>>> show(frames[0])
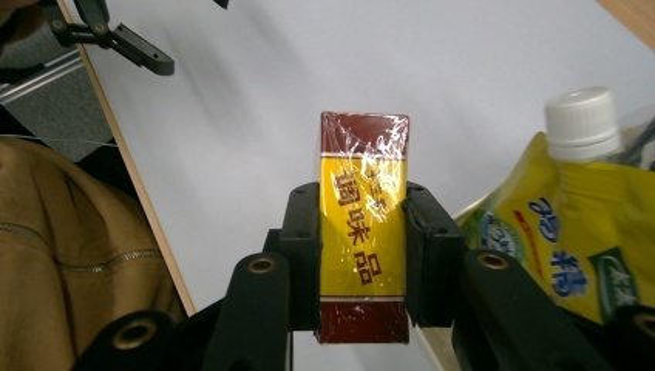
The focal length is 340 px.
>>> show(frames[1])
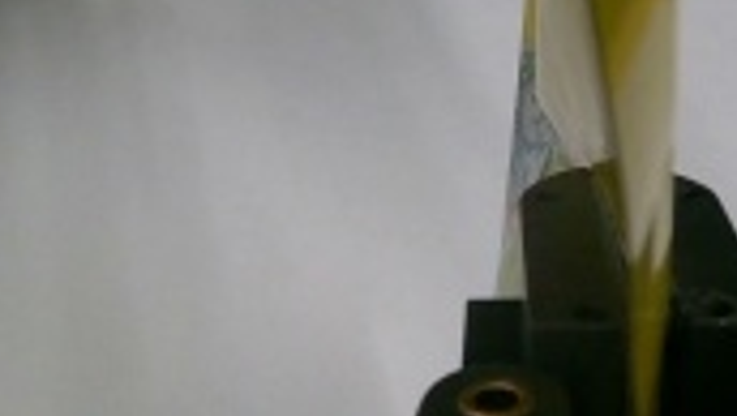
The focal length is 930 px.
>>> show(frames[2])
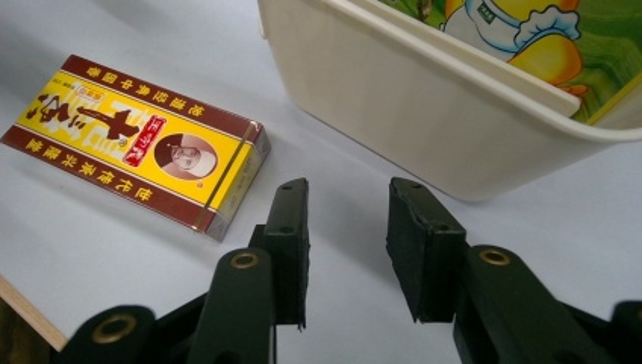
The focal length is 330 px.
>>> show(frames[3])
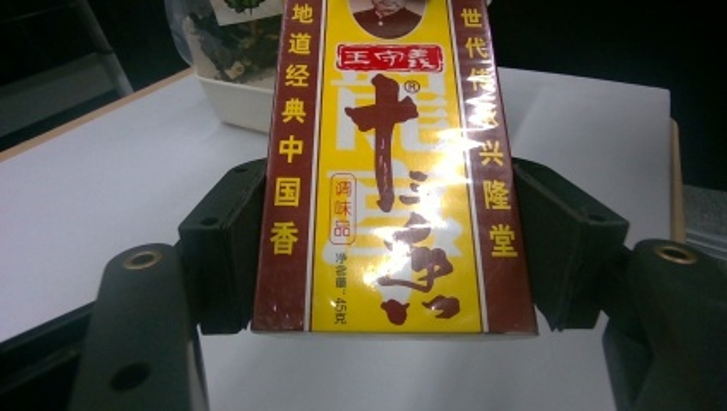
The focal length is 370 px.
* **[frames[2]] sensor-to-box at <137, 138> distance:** 160 millimeters
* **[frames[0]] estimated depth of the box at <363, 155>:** 95 millimeters
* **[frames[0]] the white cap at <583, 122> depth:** 112 millimeters
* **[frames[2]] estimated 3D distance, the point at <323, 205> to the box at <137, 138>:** 98 millimeters
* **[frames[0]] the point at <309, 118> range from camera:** 344 millimeters
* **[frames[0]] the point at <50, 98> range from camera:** 1183 millimeters
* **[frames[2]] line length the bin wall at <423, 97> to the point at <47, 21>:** 258 millimeters
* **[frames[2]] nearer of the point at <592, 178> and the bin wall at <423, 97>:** the bin wall at <423, 97>
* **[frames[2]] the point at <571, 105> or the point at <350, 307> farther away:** the point at <350, 307>
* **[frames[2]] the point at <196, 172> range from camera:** 154 millimeters
